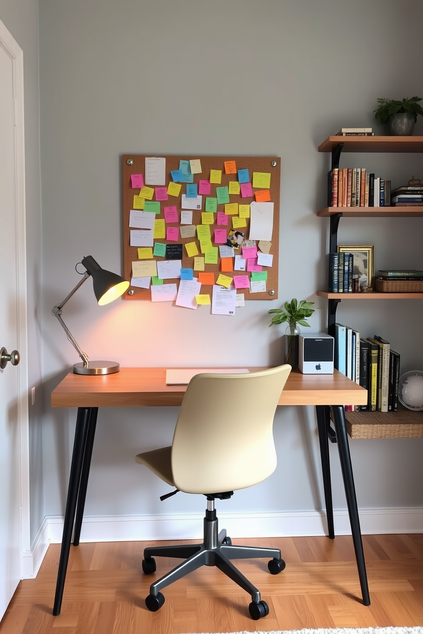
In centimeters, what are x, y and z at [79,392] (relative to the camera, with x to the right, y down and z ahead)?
(-52, 30, 214)

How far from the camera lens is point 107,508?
2680 mm

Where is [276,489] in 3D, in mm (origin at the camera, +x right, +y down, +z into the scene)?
(331, 883, 2742)

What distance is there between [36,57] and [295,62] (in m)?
1.22

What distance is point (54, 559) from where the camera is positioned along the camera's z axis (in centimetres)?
249

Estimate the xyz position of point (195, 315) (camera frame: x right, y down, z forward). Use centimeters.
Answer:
(-8, -1, 266)

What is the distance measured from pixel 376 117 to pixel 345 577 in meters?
2.13

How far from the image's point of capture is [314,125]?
2615 mm

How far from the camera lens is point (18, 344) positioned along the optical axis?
223 centimetres

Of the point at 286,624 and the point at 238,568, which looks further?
the point at 238,568

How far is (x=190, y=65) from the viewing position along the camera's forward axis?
8.38 feet

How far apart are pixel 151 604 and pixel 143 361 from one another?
1.07 meters

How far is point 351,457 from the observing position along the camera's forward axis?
8.97 feet

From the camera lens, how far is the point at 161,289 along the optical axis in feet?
8.63

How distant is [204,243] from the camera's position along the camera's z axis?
2.62 meters

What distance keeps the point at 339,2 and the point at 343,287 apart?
54.0 inches

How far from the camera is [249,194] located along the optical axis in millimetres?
2611

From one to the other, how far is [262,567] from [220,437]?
877 mm

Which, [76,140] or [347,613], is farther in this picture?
[76,140]

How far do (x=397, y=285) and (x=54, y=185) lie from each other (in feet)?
5.55
